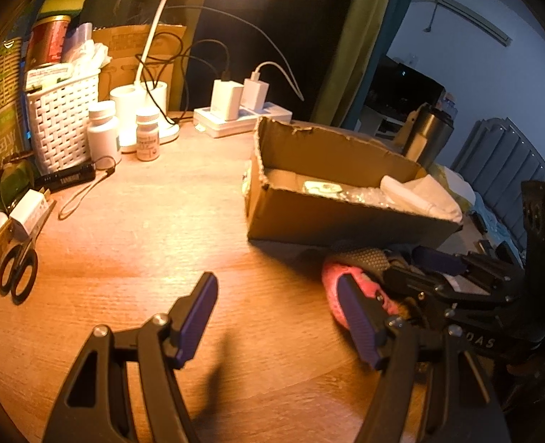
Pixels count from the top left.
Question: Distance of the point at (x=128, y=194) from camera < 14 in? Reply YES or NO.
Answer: YES

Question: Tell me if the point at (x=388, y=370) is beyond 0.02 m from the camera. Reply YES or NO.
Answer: YES

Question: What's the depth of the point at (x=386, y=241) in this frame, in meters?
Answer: Approximately 0.207 m

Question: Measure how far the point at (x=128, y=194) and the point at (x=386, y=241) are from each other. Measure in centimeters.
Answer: Approximately 27.2 cm

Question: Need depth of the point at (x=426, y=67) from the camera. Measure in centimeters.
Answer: Approximately 119.3 cm

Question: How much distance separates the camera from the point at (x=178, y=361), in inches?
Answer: Approximately 2.4 in

